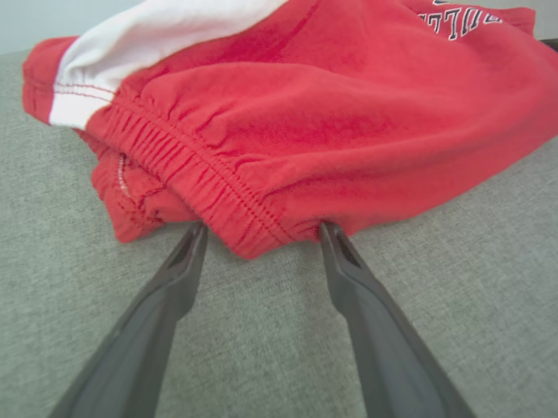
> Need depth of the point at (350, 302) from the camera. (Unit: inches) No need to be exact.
Roughly 3 in from the viewpoint.
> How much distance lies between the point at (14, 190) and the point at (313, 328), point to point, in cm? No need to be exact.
About 13 cm apart.
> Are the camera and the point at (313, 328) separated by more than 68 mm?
Yes
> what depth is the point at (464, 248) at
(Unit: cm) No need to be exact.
That's 12 cm.
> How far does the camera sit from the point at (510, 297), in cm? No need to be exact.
The point at (510, 297) sits about 11 cm away.
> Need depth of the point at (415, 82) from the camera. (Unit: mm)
Around 141 mm.
